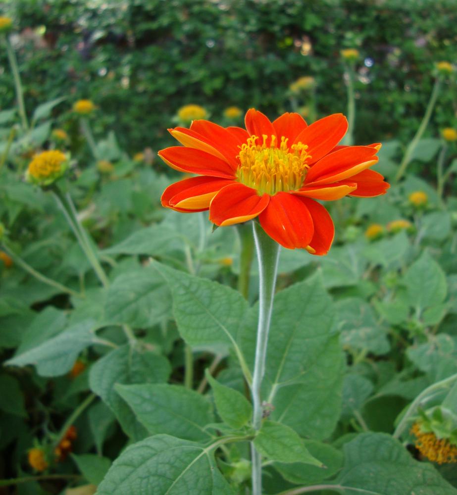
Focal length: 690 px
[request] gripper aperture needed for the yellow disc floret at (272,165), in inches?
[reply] 0.9
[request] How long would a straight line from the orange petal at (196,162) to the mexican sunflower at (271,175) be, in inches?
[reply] 1.0
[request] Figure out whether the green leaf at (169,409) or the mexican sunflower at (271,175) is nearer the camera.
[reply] mexican sunflower
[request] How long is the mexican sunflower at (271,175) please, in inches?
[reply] 2.9
